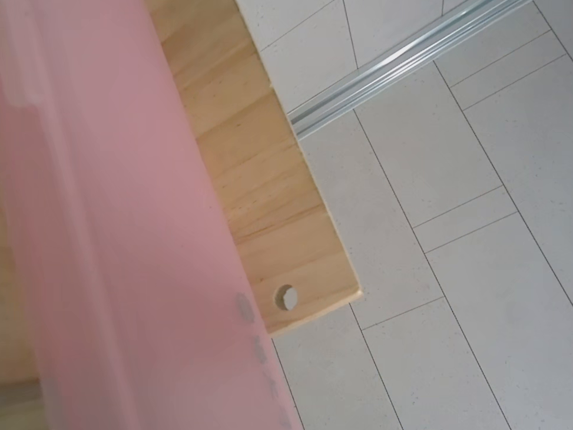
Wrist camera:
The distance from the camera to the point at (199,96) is 15.0 cm.
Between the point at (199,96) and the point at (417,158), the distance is 49.6 cm.
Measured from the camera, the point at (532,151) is 56.1 cm away.
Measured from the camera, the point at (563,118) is 55.9 cm away.
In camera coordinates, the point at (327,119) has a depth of 63.1 cm.
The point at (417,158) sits 59.7 cm from the camera.
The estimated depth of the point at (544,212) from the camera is 54.4 cm.
